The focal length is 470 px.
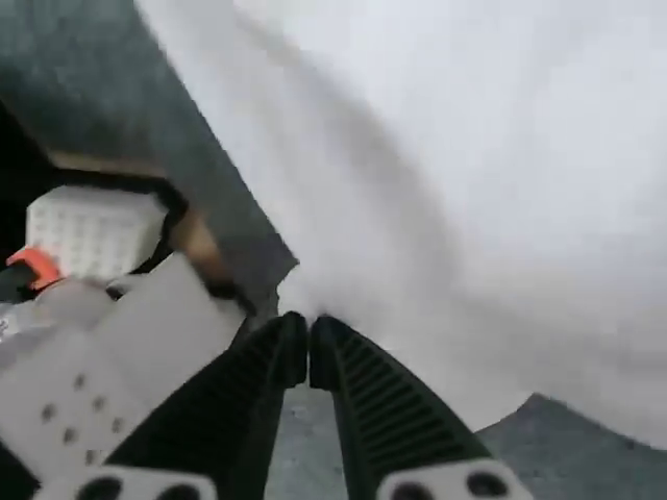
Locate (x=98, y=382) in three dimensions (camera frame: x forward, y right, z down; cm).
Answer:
(14.8, -7.7, 4.1)

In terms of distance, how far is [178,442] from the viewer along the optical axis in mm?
84

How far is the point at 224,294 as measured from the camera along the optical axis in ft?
0.68

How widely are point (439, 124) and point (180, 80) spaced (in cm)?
8.9

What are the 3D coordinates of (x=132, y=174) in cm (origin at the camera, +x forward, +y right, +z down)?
(19.0, -8.4, -3.1)

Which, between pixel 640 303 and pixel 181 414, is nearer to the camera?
pixel 181 414

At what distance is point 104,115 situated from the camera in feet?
0.59

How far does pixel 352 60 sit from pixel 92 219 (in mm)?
120

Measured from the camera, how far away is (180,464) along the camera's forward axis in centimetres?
8.0

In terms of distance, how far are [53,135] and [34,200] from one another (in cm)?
2.8

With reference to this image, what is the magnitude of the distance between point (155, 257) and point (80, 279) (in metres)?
0.03

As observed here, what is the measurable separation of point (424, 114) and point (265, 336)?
0.08m

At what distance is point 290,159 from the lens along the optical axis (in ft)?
0.54

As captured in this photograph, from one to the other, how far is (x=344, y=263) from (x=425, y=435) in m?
0.09

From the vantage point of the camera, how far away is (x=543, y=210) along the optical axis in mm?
146

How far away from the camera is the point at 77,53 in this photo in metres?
0.17

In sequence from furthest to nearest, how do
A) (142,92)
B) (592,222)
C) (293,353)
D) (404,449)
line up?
(142,92) > (592,222) > (293,353) > (404,449)

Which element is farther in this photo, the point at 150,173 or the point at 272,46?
the point at 150,173

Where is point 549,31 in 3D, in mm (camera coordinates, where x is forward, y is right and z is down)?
(121, 53, -56)

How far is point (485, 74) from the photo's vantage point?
0.13 metres

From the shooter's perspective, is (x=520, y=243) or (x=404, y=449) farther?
(x=520, y=243)

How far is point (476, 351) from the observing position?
7.13 inches

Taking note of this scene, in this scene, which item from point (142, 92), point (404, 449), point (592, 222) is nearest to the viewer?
point (404, 449)
